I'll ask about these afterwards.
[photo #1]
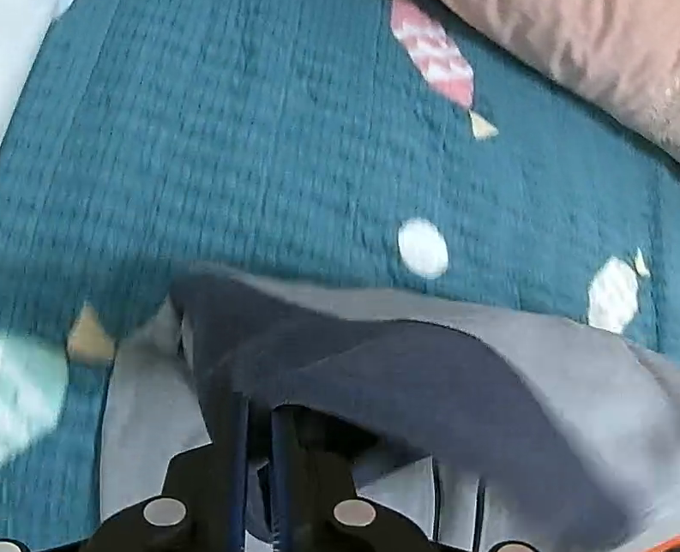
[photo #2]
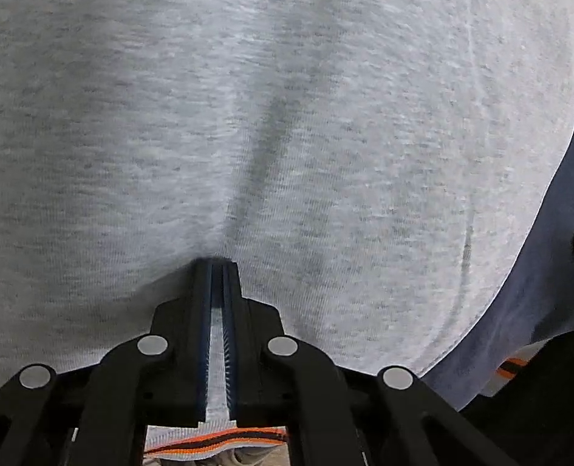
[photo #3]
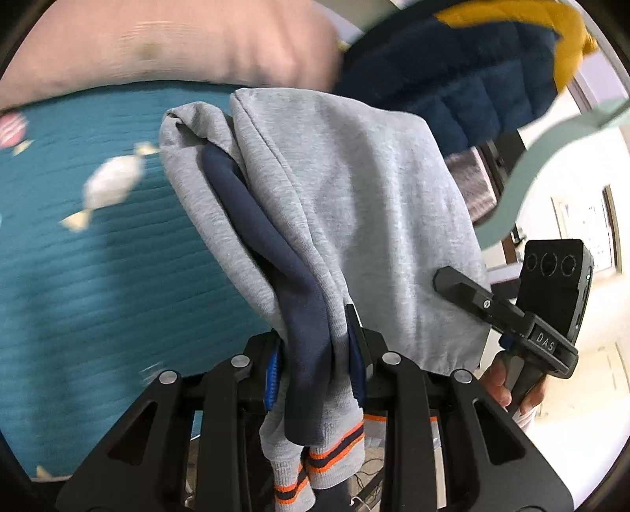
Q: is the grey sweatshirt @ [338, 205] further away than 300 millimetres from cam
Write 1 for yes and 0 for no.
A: 0
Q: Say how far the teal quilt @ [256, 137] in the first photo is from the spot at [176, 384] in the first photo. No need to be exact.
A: 157 millimetres.
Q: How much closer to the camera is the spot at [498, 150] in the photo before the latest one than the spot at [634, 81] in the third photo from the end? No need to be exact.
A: 232 millimetres.
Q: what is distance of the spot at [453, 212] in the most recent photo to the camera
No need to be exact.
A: 178 millimetres.
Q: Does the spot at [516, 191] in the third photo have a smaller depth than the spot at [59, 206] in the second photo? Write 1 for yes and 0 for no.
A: 0
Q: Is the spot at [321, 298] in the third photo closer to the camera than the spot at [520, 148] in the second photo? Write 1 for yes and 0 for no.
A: 1
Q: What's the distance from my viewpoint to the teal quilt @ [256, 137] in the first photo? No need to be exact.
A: 320 millimetres.
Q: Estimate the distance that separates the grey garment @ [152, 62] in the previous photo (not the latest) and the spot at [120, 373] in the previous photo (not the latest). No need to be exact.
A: 84 millimetres.
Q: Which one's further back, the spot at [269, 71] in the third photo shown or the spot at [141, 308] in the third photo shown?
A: The spot at [269, 71] in the third photo shown.
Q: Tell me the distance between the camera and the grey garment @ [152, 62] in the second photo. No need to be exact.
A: 96 millimetres.
